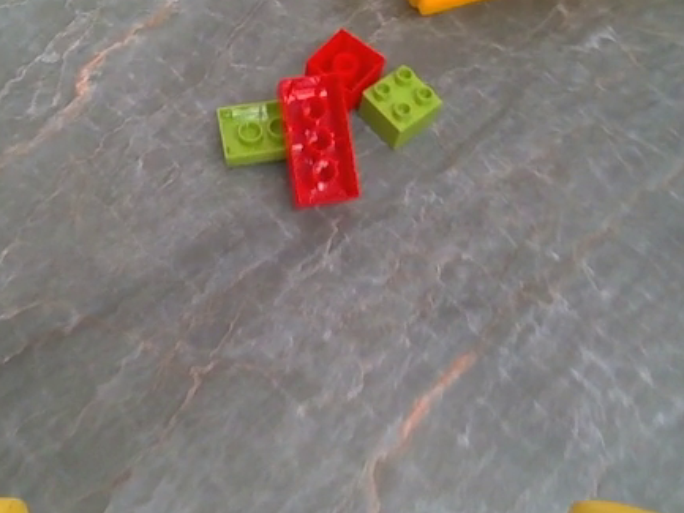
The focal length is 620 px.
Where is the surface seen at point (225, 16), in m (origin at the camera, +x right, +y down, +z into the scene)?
(-0.071, -0.144, 0.379)

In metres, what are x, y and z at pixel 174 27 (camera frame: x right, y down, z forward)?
(-0.100, -0.136, 0.372)

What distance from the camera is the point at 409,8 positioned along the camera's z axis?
397 millimetres

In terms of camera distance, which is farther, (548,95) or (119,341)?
(548,95)

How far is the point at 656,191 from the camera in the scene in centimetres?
36.5

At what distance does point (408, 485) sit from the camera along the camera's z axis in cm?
28.5

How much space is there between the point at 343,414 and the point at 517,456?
85mm

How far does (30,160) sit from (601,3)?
35.8 centimetres

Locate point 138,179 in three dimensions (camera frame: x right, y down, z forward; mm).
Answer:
(-110, -42, 329)

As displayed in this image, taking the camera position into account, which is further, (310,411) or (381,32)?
(381,32)

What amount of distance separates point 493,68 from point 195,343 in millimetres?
239

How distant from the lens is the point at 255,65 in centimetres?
36.7

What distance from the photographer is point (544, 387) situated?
31.2cm

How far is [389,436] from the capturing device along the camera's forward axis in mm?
293

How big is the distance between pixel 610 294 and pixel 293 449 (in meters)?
0.184

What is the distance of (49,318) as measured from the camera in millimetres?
294

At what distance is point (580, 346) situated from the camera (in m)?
0.323

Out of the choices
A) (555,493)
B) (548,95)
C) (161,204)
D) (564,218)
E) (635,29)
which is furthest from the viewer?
(635,29)

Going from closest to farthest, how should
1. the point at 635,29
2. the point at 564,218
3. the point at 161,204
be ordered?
the point at 161,204 → the point at 564,218 → the point at 635,29

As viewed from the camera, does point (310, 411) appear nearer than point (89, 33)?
Yes

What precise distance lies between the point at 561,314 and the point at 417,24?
0.195 metres

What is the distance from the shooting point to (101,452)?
0.894 feet

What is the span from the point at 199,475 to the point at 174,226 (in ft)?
0.418
